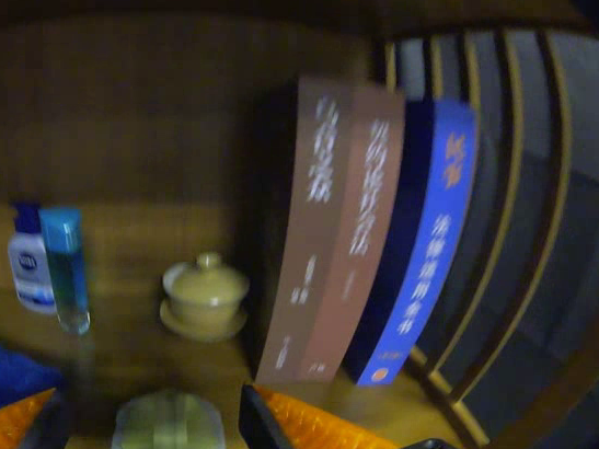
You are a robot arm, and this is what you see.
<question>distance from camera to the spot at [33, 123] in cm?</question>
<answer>28.7</answer>
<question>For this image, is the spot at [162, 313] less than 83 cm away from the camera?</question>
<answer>yes</answer>
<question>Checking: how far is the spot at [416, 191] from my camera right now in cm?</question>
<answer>24.8</answer>
